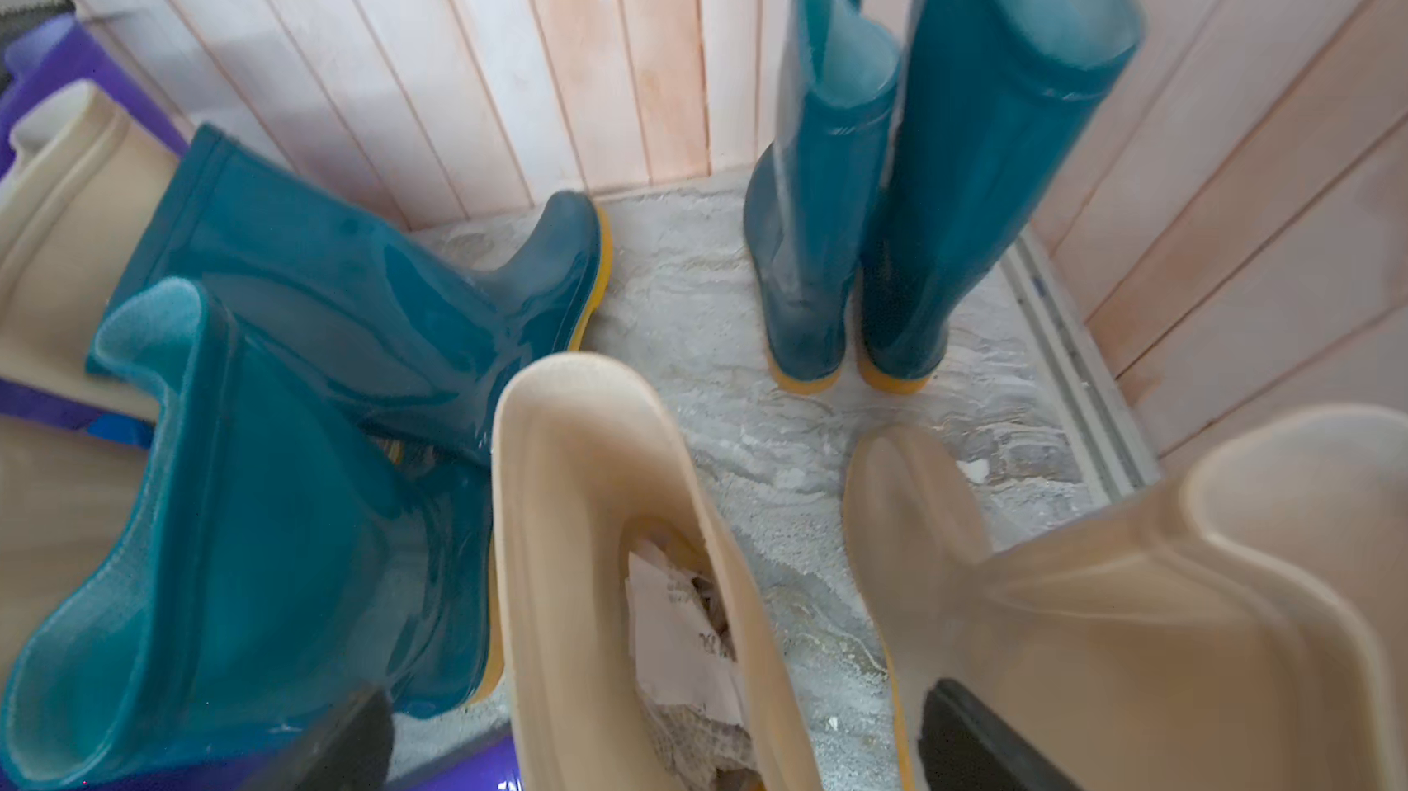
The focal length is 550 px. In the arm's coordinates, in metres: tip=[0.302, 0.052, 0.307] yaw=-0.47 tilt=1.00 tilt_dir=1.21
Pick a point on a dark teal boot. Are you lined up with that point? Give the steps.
Dark teal boot: pixel (1023, 11)
Spot straight below the gripper: (742, 736)
Offset right in the picture: about 0.135 m
Offset up in the picture: about 0.224 m
Picture right, in the arm's axes = (cos(yaw), sin(yaw)) = (cos(-0.47), sin(-0.47)) = (0.892, -0.453)
Picture up, in the arm's axes = (-sin(yaw), cos(yaw)) = (0.453, 0.892)
Move = offset right * picture right + offset up * picture up = 0.135 * (0.892, -0.453) + 0.224 * (0.453, 0.892) = (0.222, 0.139) m
Target = tip + move = (0.302, 0.052) + (0.222, 0.139) = (0.524, 0.191) m
Distance to move = sqrt(0.222^2 + 0.139^2) = 0.262 m
Lined up (within 0.02 m)? 0.262 >= 0.02, so no
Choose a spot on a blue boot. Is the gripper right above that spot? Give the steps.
Blue boot: pixel (407, 335)
Spot straight below the gripper: (742, 736)
Offset right in the picture: about -0.199 m
Offset up in the picture: about 0.214 m
Picture right, in the arm's axes = (cos(yaw), sin(yaw)) = (cos(-0.47), sin(-0.47)) = (0.892, -0.453)
Picture up, in the arm's axes = (-sin(yaw), cos(yaw)) = (0.453, 0.892)
Move = offset right * picture right + offset up * picture up = -0.199 * (0.892, -0.453) + 0.214 * (0.453, 0.892) = (-0.081, 0.281) m
Target = tip + move = (0.302, 0.052) + (-0.081, 0.281) = (0.221, 0.333) m
Distance to move = sqrt((-0.081)^2 + 0.281^2) = 0.292 m
Lined up (within 0.02 m)? 0.292 >= 0.02, so no
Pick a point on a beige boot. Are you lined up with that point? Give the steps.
Beige boot: pixel (6, 314)
Spot straight below the gripper: (742, 736)
Offset right in the picture: about -0.321 m
Offset up in the picture: about 0.155 m
Picture right, in the arm's axes = (cos(yaw), sin(yaw)) = (cos(-0.47), sin(-0.47)) = (0.892, -0.453)
Picture up, in the arm's axes = (-sin(yaw), cos(yaw)) = (0.453, 0.892)
Move = offset right * picture right + offset up * picture up = -0.321 * (0.892, -0.453) + 0.155 * (0.453, 0.892) = (-0.216, 0.284) m
Target = tip + move = (0.302, 0.052) + (-0.216, 0.284) = (0.086, 0.336) m
Distance to move = sqrt((-0.216)^2 + 0.284^2) = 0.357 m
Lined up (within 0.02 m)? 0.357 >= 0.02, so no
